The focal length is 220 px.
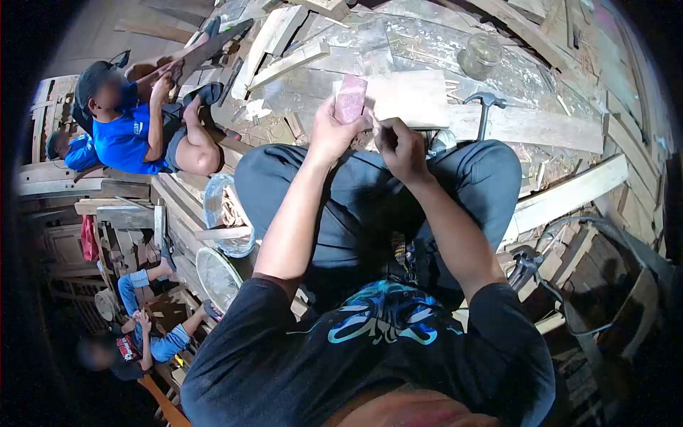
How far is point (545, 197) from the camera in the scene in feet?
1.460

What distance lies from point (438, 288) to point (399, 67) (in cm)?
63.4

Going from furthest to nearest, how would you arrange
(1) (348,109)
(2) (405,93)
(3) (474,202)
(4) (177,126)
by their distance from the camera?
1. (4) (177,126)
2. (2) (405,93)
3. (3) (474,202)
4. (1) (348,109)

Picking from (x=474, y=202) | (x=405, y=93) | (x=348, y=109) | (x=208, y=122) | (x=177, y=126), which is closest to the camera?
(x=348, y=109)

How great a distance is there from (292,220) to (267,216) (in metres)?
0.061

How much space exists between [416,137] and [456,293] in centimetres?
33.9

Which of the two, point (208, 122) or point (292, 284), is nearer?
point (292, 284)

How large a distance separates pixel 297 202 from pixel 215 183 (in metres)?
0.422

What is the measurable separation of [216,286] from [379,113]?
32.81 inches

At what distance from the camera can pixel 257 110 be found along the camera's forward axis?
784mm

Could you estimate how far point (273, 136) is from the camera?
2.579 ft

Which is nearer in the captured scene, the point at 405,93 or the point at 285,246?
the point at 285,246

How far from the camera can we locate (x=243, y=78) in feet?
2.409

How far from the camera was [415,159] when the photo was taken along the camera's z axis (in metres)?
0.330

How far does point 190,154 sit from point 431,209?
808mm

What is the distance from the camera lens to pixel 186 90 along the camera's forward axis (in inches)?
40.25

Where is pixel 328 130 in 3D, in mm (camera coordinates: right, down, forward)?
(-30, -117, 308)

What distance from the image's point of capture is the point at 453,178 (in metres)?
0.388

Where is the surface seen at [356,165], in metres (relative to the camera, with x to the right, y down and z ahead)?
(0.017, -0.097, 0.478)

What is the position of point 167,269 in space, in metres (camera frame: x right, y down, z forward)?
(-1.465, 0.479, 1.244)

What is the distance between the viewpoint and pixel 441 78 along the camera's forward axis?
40.0cm

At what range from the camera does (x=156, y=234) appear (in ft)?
4.460
